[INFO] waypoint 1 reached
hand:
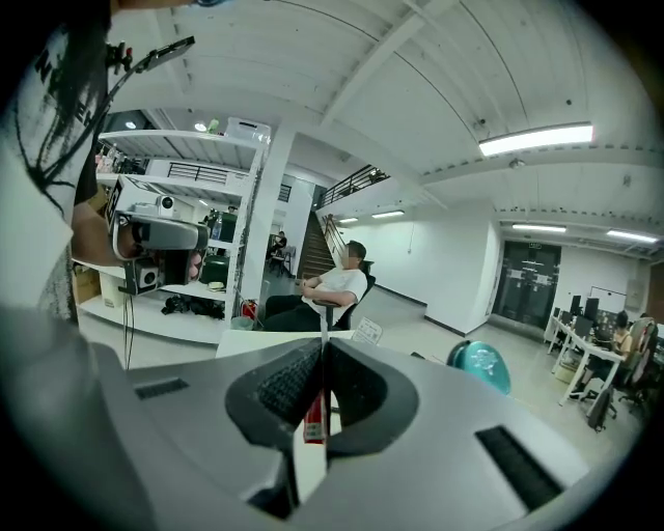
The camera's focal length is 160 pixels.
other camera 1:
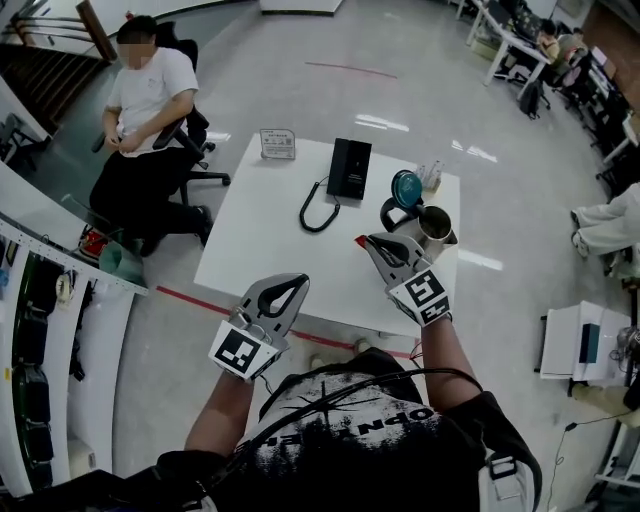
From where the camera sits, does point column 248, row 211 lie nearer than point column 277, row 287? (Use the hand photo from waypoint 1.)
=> Yes
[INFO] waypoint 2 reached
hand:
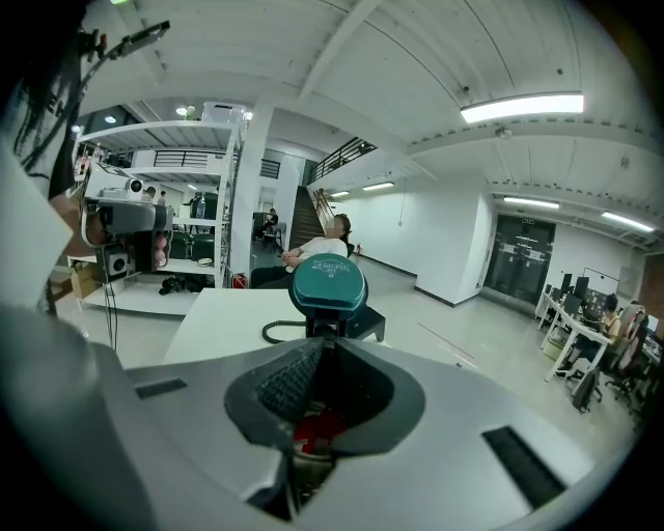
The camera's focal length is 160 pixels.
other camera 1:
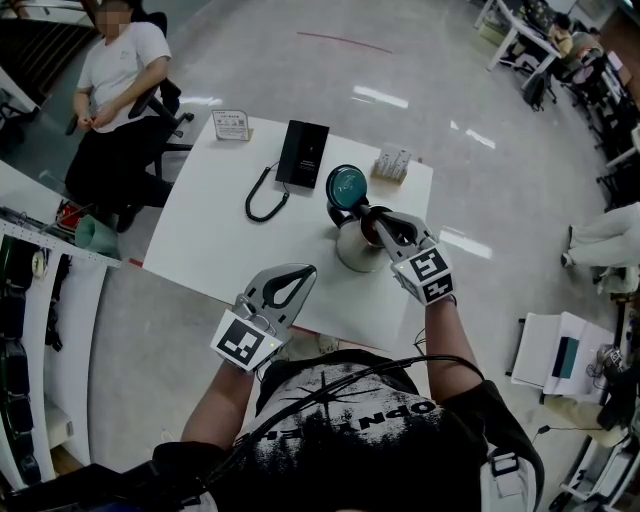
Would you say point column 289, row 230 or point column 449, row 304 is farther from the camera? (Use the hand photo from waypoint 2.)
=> Point column 289, row 230
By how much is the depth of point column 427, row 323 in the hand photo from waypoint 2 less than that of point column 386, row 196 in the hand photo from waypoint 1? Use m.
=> 1.37 metres
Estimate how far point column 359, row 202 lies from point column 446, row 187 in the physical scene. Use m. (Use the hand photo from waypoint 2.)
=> 3.11 metres
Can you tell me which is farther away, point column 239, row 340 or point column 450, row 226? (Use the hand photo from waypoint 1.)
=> Point column 450, row 226
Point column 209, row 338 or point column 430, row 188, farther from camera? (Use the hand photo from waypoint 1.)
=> Point column 430, row 188
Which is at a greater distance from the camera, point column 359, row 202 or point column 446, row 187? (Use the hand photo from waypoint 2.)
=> Point column 359, row 202
